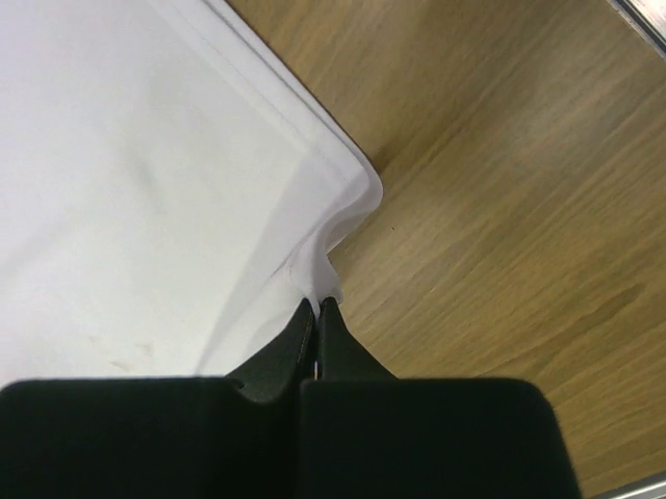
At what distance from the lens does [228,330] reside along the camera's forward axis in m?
0.256

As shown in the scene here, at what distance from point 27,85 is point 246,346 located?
0.182 m

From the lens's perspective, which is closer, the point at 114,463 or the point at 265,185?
the point at 114,463

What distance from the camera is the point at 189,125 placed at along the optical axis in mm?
192

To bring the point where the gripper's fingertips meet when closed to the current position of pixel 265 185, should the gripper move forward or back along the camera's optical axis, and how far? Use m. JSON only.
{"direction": "forward", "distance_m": 0.051}

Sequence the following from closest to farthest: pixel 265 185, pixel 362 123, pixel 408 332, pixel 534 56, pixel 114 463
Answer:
1. pixel 114 463
2. pixel 534 56
3. pixel 362 123
4. pixel 265 185
5. pixel 408 332

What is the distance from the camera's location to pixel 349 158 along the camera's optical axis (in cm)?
18.5

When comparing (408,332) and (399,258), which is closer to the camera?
(399,258)

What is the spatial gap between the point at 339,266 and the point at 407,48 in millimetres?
108

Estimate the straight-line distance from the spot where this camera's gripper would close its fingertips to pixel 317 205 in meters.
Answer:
0.066

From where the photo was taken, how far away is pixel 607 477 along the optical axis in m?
0.255

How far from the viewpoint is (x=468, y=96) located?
0.532ft

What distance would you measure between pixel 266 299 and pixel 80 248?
0.120 metres

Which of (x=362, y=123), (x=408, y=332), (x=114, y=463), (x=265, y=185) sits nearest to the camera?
(x=114, y=463)

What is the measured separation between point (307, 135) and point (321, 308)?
0.287ft

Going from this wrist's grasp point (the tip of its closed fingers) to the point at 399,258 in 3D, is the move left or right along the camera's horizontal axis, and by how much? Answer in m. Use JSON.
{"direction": "right", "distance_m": 0.038}

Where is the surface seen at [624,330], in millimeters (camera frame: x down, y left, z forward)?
(39, -144, 201)

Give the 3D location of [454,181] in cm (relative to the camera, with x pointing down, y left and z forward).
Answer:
(-3.1, -5.2, 18.1)

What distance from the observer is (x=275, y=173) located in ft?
0.643

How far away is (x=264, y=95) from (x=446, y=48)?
0.078m

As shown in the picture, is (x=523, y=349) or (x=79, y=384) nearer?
(x=79, y=384)

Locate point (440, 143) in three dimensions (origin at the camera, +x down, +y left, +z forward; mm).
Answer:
(-46, -45, 174)

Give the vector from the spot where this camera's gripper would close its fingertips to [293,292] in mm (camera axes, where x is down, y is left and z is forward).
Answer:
(3, 18, 82)

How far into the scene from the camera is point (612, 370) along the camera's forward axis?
0.214m

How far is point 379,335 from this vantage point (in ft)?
0.766

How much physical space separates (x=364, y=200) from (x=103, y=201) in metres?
0.146

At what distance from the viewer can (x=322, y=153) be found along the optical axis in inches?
7.34
